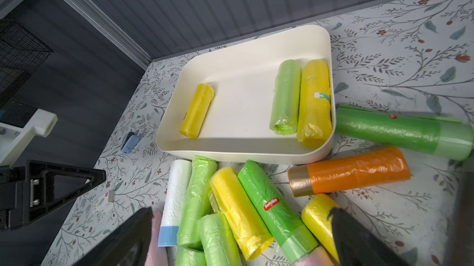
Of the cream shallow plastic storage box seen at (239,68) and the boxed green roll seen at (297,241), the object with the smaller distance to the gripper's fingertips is the boxed green roll.
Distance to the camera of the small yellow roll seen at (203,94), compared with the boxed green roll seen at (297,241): farther.
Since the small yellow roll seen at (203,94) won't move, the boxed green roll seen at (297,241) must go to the left in the image to meet it.
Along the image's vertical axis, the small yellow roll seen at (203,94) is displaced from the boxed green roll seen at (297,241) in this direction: up.
